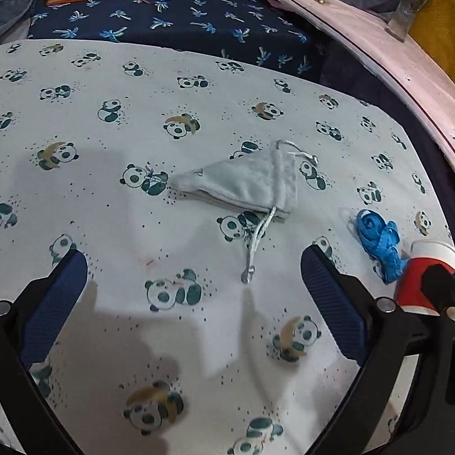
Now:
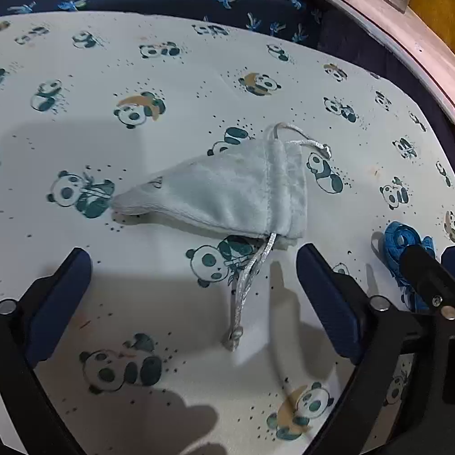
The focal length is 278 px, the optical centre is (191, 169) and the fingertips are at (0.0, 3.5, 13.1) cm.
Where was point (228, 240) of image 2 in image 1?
[244, 214]
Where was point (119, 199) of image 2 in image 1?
[175, 180]
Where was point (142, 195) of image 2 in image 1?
[191, 178]
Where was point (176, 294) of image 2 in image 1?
[210, 245]
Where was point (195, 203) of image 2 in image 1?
[224, 186]
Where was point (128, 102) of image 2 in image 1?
[173, 120]
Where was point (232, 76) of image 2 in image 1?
[247, 105]
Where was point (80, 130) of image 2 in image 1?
[140, 138]
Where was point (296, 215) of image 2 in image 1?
[289, 197]
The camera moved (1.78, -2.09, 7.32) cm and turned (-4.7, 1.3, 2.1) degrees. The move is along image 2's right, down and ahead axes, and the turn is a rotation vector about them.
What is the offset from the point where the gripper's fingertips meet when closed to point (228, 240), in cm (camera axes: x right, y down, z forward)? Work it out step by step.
Match in image 1: (244, 214)
Lens distortion: small
Corrected for the turn = (244, 214) rotated by (4.7, -1.3, -2.1) degrees = (238, 189)
Disparity in y = 189 - 240 = -51 px
Pixels from centre = 189 - 169 = 20 px
Depth = (focal length · move down - pixels from centre · move ahead) / disparity = (278 · (-2.09) - 20 · 7.32) / (-51) = (-581.02 - 146.4) / (-51) = -727.42 / (-51) = 14.3 cm
Right of the camera ≈ 2.0 cm
Down from the camera ≈ 3.8 cm
From the fingertips = (right, down, depth) - fingertips = (2.0, 3.8, 14.3) - (0.0, 3.5, 13.1) = (2.0, 0.3, 1.2) cm
If I closed now, would that point be between the fingertips? maybe
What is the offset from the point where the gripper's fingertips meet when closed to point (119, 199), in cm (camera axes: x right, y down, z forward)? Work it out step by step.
Match in image 1: (175, 180)
Lens distortion: small
Corrected for the turn = (175, 180) rotated by (4.7, -1.3, -2.1) degrees = (169, 158)
Disparity in x = 169 - 119 = 50 px
Pixels from centre = 169 - 191 = -22 px
Depth = (focal length · move right - pixels from centre · move ahead) / disparity = (278 · 1.78 - (-22) · 7.32) / 50 = (494.84 - (-161.04)) / 50 = 655.88 / 50 = 13.1 cm
Right of the camera = (x - centre x) · depth / focal length = (119 - 191) · 13.1 / 278 = -3.4 cm
Down from the camera = (y - centre y) · depth / focal length = (199 - 169) · 13.1 / 278 = 1.4 cm
From the fingertips = (right, down, depth) - fingertips = (-3.4, 1.4, 13.1) - (0.0, 3.5, 13.1) = (-3.4, -2.1, 0.0) cm
If I closed now, would that point be between the fingertips? no
